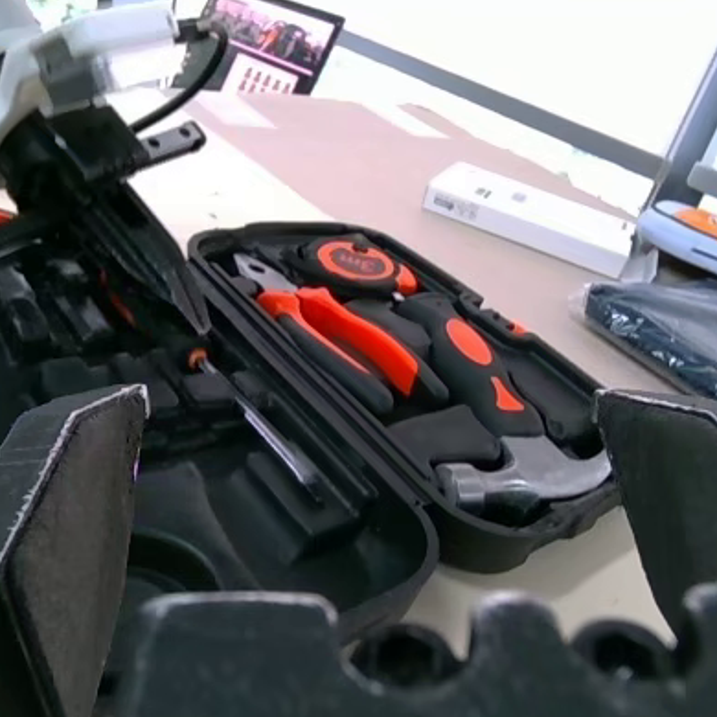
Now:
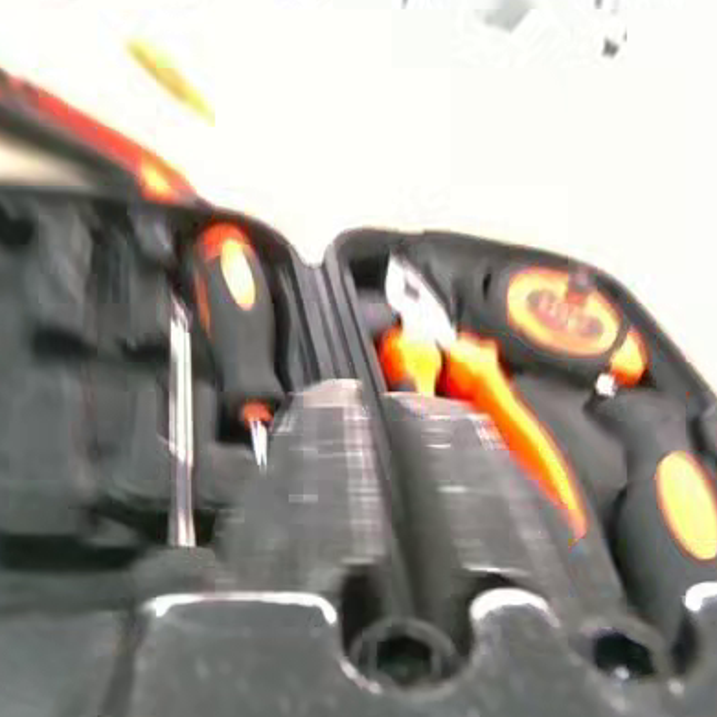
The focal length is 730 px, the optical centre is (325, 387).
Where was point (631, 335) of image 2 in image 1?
[402, 264]
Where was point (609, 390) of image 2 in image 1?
[401, 297]
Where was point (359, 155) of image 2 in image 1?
[162, 192]
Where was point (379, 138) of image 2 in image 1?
[170, 177]
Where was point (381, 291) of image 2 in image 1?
[235, 271]
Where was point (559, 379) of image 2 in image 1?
[370, 297]
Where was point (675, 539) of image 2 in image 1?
[468, 361]
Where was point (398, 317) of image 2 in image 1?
[256, 283]
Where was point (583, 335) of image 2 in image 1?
[374, 270]
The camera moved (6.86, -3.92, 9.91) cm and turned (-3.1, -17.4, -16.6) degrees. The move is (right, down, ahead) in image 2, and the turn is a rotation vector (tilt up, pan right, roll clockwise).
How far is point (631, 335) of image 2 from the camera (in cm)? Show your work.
In image 1: (402, 264)
Lens distortion: small
Corrected for the turn = (402, 264) rotated by (3.1, 17.4, 16.6) degrees = (683, 274)
Shift in y = 274 − 335 = -61 px
Pixels from centre = 274 − 387 = -113 px
Depth = (focal length × move down − pixels from centre × move ahead) / shift = (730 × (-3.92) − (-113) × 9.91) / (-61) = (-2861.6 − (-1119.83)) / (-61) = -1741.77 / (-61) = 28.6 cm
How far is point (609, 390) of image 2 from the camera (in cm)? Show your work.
In image 1: (401, 297)
Lens distortion: small
Corrected for the turn = (401, 297) rotated by (3.1, 17.4, 16.6) degrees = (670, 309)
Shift in y = 309 − 390 = -81 px
Pixels from centre = 309 − 387 = -78 px
Depth = (focal length × move down − pixels from centre × move ahead) / shift = (730 × (-3.92) − (-78) × 9.91) / (-81) = (-2861.6 − (-772.98)) / (-81) = -2088.62 / (-81) = 25.8 cm
